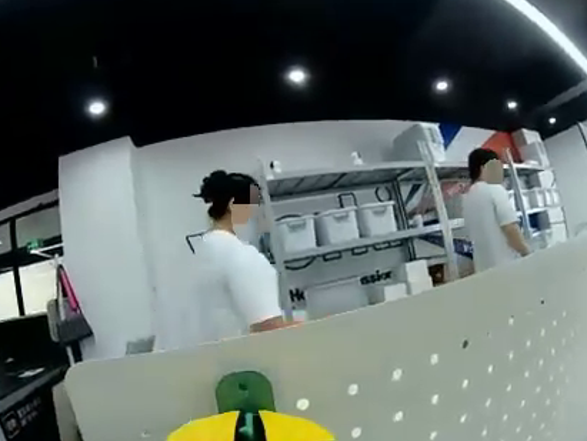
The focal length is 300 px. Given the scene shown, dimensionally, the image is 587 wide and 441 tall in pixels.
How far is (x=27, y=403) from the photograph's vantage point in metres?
1.038

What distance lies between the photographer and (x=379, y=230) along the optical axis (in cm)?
222.8

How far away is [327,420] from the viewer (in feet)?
0.402

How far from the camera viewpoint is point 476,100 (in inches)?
135.70

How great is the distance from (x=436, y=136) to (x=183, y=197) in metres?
2.497

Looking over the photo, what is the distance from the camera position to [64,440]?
1.213 m

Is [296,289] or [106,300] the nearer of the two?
[106,300]

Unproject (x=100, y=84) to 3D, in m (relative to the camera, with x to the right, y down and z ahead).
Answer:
(-1.647, -1.327, 2.137)

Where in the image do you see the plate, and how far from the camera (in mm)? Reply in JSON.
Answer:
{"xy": [452, 394], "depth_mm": 141}

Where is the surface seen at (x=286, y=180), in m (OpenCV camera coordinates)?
(-0.048, -0.293, 2.204)

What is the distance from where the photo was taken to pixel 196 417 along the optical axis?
0.359 feet

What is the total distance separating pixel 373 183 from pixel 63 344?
3.004m

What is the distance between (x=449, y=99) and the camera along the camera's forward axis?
133.41 inches

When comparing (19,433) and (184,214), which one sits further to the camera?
(184,214)

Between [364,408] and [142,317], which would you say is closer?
[364,408]

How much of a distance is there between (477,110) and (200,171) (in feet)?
12.754

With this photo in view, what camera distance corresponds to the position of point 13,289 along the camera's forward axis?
87.59 inches

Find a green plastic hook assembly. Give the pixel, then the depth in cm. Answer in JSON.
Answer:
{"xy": [246, 391], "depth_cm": 10.7}

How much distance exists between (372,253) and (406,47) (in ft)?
6.940
